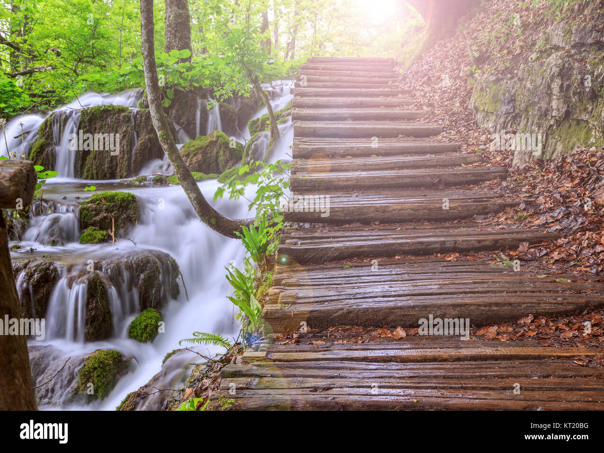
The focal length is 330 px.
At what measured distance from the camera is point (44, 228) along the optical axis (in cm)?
587

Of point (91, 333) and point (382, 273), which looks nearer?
point (382, 273)

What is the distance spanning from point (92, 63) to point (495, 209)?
12.3 meters

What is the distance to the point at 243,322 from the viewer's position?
3.74 meters

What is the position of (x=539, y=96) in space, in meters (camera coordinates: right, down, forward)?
(3.21, -1.76, 4.48)

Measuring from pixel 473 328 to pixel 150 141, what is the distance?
871cm

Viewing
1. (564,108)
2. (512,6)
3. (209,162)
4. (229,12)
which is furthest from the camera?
(229,12)

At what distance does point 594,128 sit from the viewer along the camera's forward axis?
380cm

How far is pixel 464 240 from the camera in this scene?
3.67 m

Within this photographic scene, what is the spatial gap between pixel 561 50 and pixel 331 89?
4.91 m

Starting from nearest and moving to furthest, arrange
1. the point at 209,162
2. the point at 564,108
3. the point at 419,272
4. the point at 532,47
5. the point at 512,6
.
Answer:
the point at 419,272 < the point at 564,108 < the point at 532,47 < the point at 512,6 < the point at 209,162

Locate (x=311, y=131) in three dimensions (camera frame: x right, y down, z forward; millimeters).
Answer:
(191, -1837, 6413)

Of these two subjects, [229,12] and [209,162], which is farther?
[229,12]

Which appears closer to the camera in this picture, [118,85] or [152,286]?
[152,286]

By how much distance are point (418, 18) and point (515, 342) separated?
12.6 metres

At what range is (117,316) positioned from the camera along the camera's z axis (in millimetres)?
5065

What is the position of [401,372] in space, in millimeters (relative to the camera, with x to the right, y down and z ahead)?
(687, 1006, 2296)

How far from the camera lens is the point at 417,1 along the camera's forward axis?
9004mm

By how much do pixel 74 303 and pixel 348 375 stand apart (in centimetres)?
441

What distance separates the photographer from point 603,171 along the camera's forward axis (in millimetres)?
3544

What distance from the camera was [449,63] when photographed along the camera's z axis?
765cm

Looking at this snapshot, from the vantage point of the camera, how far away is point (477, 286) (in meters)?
3.00

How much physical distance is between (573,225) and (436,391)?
2.64 meters
